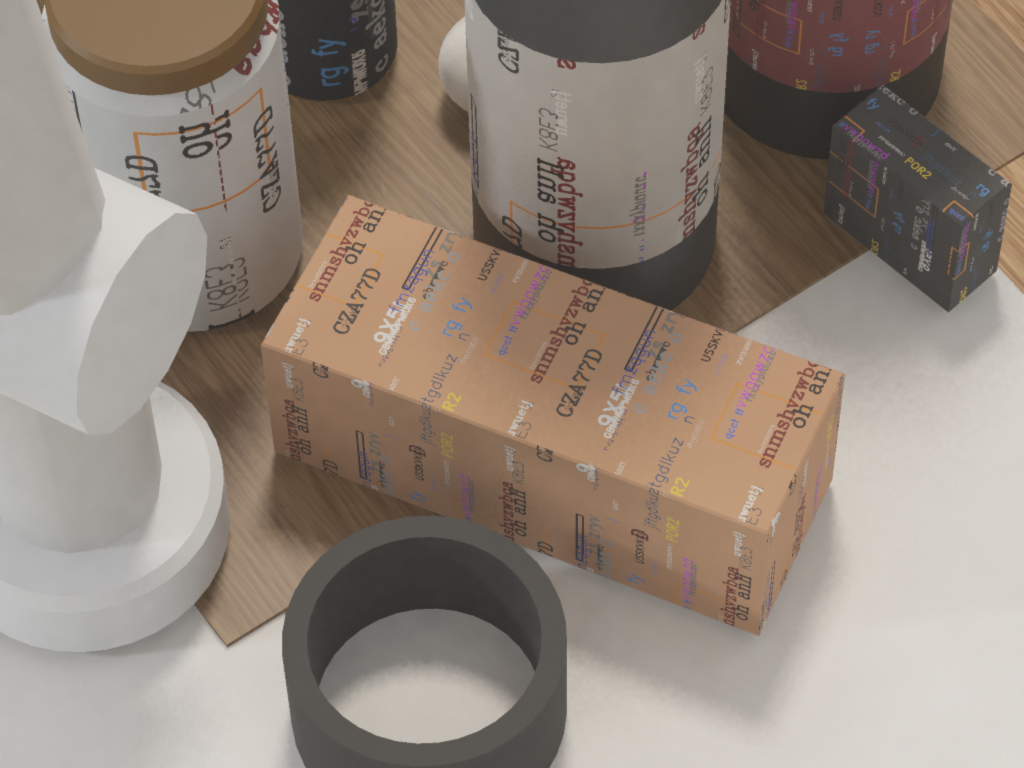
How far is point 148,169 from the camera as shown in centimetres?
119.7

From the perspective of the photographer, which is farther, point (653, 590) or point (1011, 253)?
point (1011, 253)

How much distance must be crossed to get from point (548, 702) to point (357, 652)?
9.1 cm

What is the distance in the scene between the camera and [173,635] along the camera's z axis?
122.1cm

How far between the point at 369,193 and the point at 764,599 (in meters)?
0.230

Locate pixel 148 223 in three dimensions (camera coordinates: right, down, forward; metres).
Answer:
(-0.109, -0.048, 1.076)

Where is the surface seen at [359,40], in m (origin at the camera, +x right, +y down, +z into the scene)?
(-0.055, -0.125, 1.311)

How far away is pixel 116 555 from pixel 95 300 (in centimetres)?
15.5

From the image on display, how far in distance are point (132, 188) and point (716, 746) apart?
274 mm

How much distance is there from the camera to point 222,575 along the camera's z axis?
1.230 meters

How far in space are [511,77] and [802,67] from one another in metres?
0.147

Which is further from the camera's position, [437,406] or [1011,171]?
[1011,171]

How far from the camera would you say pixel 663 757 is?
1193mm

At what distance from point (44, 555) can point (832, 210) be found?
1.033 feet

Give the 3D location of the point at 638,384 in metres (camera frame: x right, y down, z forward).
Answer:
(0.042, 0.000, 1.189)

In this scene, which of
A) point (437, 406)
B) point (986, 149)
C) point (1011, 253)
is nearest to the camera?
point (437, 406)

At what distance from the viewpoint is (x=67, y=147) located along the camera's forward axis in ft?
3.367

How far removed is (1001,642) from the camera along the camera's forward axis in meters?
1.215

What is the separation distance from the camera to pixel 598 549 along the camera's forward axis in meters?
1.213

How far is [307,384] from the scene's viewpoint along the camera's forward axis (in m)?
1.208

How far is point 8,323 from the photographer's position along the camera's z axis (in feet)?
3.520

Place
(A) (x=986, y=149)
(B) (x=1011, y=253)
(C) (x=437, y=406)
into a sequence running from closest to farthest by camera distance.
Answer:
(C) (x=437, y=406)
(A) (x=986, y=149)
(B) (x=1011, y=253)
